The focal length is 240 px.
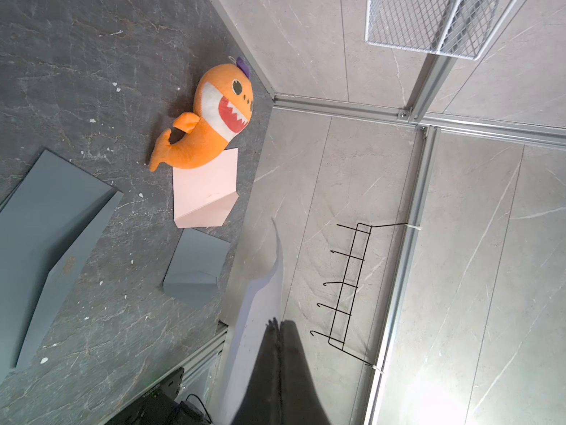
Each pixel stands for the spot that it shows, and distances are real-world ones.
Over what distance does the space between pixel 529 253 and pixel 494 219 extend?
0.103 meters

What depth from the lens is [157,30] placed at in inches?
13.27

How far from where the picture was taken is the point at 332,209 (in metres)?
0.765

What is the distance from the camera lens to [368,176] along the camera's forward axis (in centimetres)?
74.0

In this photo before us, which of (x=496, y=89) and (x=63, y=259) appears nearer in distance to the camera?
(x=63, y=259)

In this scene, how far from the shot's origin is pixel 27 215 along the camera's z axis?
254 millimetres

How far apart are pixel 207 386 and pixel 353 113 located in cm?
93.5

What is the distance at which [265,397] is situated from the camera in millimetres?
64

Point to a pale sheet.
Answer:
(261, 301)

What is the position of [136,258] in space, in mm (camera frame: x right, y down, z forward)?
(-245, 71, 407)

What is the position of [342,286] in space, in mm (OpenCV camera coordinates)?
(180, 205, 740)

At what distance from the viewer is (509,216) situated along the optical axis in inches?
24.77

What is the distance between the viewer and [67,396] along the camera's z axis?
35.6 cm

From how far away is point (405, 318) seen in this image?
68.3cm

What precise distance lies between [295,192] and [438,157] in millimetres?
425

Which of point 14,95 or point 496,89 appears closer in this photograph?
point 14,95

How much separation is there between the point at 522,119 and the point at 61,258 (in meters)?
0.934

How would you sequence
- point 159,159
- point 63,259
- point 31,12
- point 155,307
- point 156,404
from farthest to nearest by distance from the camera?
point 156,404 > point 155,307 > point 159,159 > point 63,259 > point 31,12
